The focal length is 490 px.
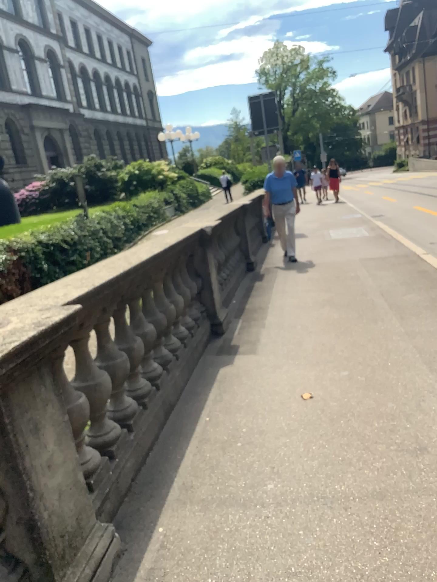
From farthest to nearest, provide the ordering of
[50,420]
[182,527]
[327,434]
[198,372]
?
[198,372] > [327,434] > [182,527] > [50,420]

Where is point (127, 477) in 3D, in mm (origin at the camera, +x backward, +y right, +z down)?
(-2389, -439, 941)

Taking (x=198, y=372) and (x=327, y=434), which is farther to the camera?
(x=198, y=372)

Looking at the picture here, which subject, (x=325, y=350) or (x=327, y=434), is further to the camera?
(x=325, y=350)

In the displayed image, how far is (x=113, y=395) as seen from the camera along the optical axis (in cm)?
259

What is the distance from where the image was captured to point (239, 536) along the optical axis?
200cm

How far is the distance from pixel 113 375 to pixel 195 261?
1990 millimetres

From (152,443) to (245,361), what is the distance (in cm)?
128

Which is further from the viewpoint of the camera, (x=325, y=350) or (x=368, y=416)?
(x=325, y=350)

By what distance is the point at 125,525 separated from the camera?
2119 millimetres

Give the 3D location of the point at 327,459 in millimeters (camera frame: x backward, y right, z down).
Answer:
(-2461, 554, 878)

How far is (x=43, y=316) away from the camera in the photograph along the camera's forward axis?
1.67 m

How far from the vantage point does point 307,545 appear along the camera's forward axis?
1.92 meters

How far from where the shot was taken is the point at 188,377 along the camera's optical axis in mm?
3668

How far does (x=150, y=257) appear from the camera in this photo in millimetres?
2973

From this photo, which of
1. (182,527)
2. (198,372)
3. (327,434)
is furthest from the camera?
(198,372)

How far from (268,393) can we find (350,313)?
170 centimetres

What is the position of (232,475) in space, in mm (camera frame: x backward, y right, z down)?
(-2414, 72, 940)

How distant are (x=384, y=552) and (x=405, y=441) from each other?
801 millimetres

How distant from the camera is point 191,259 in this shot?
427 centimetres

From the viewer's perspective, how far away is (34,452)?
5.15 ft

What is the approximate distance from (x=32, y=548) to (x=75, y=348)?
0.80 meters

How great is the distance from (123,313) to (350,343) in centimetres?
204
